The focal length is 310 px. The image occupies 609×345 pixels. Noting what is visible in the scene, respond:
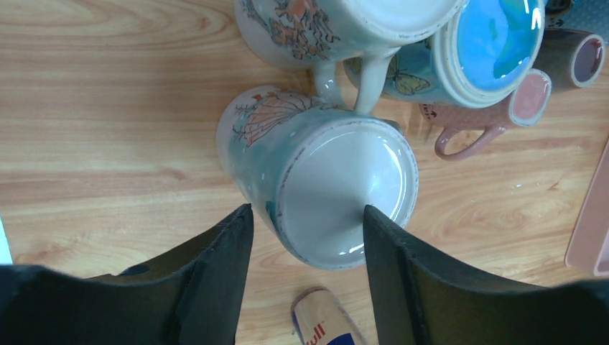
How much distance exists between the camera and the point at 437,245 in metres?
0.376

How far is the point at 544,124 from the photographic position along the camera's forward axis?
387 millimetres

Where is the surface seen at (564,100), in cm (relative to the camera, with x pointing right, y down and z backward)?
(32.1, -9.5, -38.7)

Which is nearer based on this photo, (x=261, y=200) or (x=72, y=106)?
(x=261, y=200)

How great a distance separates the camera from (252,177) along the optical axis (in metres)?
0.158

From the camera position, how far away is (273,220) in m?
0.136

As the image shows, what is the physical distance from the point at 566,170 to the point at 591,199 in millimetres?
84

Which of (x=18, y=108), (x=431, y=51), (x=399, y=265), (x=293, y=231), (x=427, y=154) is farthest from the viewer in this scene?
(x=427, y=154)

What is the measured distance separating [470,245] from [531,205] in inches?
4.35

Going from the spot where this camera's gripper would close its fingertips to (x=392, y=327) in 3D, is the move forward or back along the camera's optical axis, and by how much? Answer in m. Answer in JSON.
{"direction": "back", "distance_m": 0.053}

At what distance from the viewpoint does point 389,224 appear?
0.387ft

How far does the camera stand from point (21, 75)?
19.2 centimetres

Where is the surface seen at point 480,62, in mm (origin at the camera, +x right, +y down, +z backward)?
(99, -65, -178)

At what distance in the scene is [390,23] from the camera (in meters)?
0.124

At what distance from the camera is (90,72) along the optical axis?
204 mm

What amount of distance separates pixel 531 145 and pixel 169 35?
1.377 feet

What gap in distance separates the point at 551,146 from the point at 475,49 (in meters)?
0.322

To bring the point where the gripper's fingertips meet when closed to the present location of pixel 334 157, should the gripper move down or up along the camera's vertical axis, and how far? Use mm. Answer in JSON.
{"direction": "up", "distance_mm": 25}

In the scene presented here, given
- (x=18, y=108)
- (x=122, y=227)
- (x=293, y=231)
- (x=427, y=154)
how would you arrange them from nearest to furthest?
(x=293, y=231) → (x=18, y=108) → (x=122, y=227) → (x=427, y=154)

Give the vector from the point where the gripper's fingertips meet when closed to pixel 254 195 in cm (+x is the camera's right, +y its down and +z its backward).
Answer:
(-2.6, -0.8, -0.6)

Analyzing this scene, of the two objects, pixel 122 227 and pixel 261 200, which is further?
pixel 122 227

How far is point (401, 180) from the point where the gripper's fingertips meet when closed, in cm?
4.8

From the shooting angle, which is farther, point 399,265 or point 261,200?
point 261,200

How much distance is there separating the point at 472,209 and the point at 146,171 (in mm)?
358

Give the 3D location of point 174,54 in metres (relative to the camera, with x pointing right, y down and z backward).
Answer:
(-0.096, -0.086, -0.219)

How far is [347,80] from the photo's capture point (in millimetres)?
273

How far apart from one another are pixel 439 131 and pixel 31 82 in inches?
13.42
